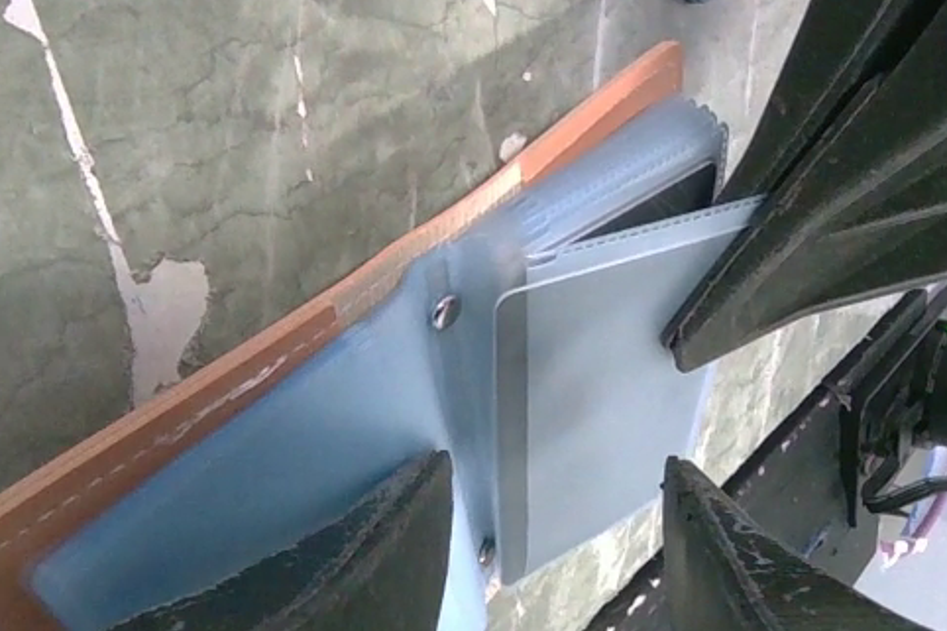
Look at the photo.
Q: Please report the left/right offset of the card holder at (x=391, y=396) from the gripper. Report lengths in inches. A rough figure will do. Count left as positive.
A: +1
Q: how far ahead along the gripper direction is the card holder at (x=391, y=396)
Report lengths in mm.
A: 8
